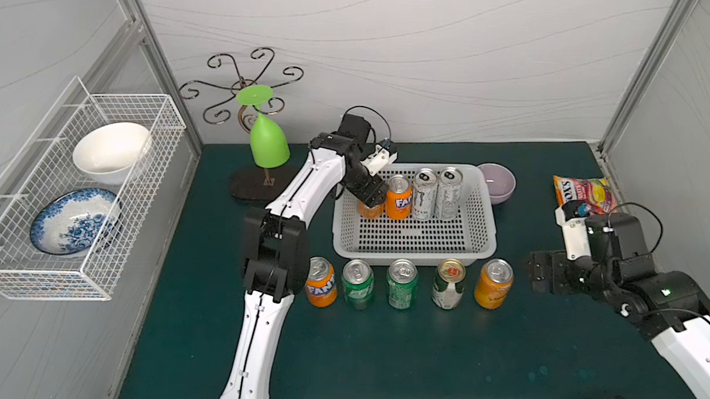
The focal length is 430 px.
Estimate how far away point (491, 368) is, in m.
0.849
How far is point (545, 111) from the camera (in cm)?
119.1
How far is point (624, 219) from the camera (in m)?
0.566
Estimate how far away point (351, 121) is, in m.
0.876
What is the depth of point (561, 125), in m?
1.231
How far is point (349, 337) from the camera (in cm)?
89.0
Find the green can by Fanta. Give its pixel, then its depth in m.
(403, 273), 0.863 m
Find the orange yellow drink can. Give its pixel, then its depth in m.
(495, 278), 0.875 m
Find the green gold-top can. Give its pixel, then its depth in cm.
(448, 291), 86.6 cm
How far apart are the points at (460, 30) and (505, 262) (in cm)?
53.7
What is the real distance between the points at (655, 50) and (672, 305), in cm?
76.7
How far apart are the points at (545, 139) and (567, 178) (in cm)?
14.6
